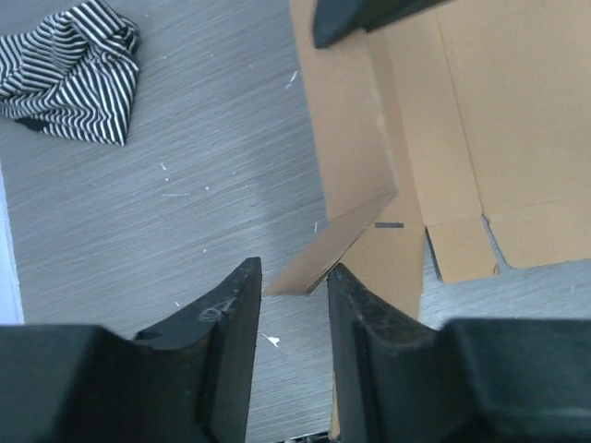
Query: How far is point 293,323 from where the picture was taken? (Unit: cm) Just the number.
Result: 38.1
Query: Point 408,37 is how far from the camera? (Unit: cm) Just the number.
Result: 38.8
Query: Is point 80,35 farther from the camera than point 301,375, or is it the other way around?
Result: point 80,35
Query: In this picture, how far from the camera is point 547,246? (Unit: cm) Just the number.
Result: 33.4
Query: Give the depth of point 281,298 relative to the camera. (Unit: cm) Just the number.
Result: 38.8
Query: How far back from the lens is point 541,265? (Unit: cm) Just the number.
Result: 33.3
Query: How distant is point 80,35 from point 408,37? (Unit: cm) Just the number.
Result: 38.4
